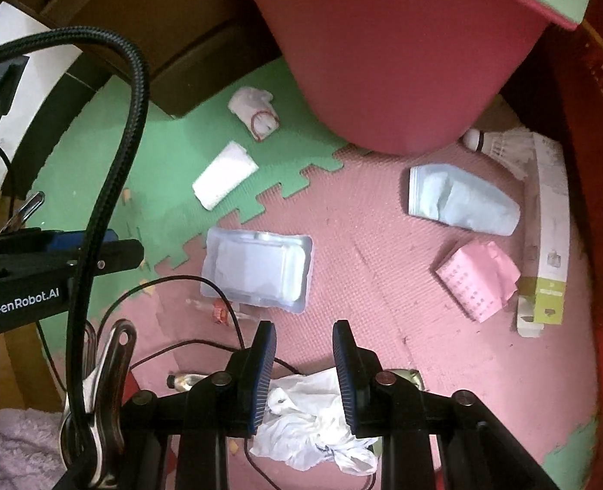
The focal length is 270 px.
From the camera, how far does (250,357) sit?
0.090 m

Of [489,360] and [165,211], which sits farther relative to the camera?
[165,211]

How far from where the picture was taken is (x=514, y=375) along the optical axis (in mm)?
209

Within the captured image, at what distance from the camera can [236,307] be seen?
278 millimetres

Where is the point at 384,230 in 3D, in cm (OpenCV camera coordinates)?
(8.4, -1.5, 25.9)

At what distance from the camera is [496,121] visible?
23.1 centimetres

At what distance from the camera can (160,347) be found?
29.9 centimetres

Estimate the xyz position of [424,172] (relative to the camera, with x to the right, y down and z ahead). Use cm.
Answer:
(12.2, -7.4, 23.7)

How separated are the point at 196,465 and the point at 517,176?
1.104 feet

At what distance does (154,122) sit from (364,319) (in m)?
0.417

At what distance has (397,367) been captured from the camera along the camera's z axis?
0.794 feet

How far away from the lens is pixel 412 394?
6.8 cm

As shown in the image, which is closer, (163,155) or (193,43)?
(193,43)

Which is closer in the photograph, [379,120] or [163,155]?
[379,120]

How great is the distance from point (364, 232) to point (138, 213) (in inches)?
12.42

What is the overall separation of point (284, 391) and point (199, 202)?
0.238 meters

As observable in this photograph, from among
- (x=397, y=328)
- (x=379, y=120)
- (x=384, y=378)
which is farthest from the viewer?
(x=397, y=328)

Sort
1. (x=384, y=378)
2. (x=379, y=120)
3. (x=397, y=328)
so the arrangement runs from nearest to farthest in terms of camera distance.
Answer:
(x=384, y=378) < (x=379, y=120) < (x=397, y=328)

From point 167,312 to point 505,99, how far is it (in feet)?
1.728

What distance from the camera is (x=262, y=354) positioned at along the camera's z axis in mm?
93

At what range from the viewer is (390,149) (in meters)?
0.228

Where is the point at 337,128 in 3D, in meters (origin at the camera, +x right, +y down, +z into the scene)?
(0.033, -0.111, 0.232)

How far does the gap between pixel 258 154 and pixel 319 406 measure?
28.4 cm
